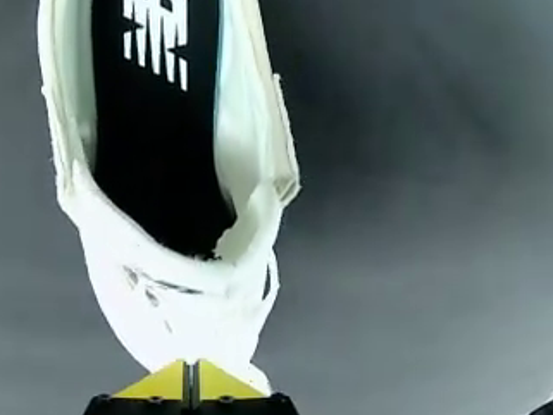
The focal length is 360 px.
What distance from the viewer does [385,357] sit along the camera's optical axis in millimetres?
315

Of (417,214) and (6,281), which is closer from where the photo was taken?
(6,281)

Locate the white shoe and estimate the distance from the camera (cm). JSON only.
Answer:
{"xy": [169, 112], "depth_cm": 15.8}

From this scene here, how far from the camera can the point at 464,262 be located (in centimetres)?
29.5

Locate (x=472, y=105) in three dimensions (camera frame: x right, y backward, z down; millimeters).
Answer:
(153, -240, -76)

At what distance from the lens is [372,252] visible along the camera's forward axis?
0.26 metres

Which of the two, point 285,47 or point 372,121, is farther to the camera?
point 372,121

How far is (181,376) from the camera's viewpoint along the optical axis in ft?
0.29

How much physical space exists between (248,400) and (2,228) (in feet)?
0.68

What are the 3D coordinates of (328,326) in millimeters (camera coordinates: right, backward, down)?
(44, -280, 94)

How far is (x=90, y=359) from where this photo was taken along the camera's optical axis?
0.795 ft

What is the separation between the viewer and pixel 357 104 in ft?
0.72

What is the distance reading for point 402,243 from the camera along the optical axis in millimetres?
267

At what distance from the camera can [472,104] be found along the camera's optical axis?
24.0cm

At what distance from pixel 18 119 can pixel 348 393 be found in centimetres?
36.5

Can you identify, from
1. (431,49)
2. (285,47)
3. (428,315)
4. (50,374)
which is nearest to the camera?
(285,47)

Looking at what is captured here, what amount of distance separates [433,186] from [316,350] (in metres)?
0.16

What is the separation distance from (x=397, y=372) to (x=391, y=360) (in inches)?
0.98
